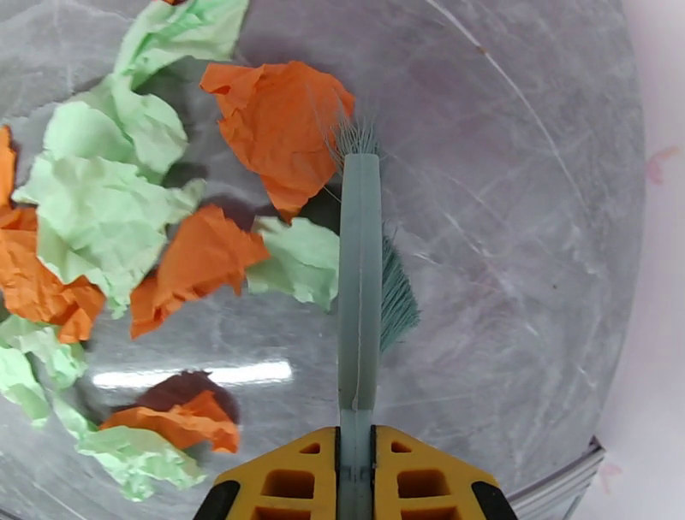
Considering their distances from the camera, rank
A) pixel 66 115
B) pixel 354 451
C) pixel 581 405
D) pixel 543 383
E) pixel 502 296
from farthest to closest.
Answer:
pixel 581 405
pixel 543 383
pixel 502 296
pixel 66 115
pixel 354 451

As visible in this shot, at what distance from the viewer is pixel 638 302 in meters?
0.315

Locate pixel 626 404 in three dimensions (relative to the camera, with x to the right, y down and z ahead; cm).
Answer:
(35.3, 18.4, 32.8)

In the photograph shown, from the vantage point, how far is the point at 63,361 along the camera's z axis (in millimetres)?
149

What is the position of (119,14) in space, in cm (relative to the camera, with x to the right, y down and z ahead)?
(-12.6, -13.3, 12.3)

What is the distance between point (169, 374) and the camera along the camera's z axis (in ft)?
0.587

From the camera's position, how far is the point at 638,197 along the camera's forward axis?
0.795ft

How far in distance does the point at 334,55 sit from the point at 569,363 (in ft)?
0.961

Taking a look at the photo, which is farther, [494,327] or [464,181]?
[494,327]

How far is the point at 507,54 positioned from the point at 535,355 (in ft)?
0.706

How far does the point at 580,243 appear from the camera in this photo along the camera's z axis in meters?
0.230

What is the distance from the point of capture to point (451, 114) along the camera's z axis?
0.183 metres

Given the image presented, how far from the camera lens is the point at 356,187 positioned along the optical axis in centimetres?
9.0

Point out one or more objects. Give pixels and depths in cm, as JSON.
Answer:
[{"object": "green brush", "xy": [360, 257], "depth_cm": 8.1}]

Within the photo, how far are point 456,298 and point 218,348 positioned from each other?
0.460 feet

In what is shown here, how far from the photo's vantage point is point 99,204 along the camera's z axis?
13.7 centimetres

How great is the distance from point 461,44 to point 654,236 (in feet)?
1.026

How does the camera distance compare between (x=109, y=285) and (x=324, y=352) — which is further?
(x=324, y=352)
